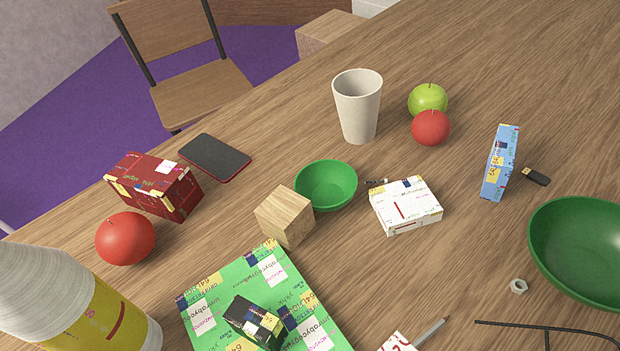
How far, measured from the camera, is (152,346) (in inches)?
16.88

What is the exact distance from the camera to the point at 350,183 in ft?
1.841

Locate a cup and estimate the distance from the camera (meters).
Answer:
[357, 108], 0.570 meters

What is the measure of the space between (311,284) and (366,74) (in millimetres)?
360

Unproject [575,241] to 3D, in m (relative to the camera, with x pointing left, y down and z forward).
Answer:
(-0.348, 0.087, 0.457)

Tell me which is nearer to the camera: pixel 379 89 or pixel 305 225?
pixel 305 225

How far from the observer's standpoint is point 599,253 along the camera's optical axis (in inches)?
17.46

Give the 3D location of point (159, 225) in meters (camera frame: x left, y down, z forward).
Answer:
(0.250, 0.083, 0.582)

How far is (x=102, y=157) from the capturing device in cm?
216.8

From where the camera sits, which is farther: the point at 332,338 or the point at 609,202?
the point at 609,202

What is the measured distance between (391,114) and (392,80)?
116 millimetres

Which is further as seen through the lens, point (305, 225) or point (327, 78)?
point (327, 78)

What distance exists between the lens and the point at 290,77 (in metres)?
0.829

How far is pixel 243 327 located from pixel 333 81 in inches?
15.85

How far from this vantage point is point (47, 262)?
1.001 ft

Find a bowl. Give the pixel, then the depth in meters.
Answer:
(326, 184), 0.585 meters

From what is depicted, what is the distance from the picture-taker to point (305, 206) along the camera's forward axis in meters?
0.492

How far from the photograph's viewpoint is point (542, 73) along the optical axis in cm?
70.6

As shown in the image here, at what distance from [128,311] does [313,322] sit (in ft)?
0.693

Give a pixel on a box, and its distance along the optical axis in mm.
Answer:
[499, 162], 472 mm
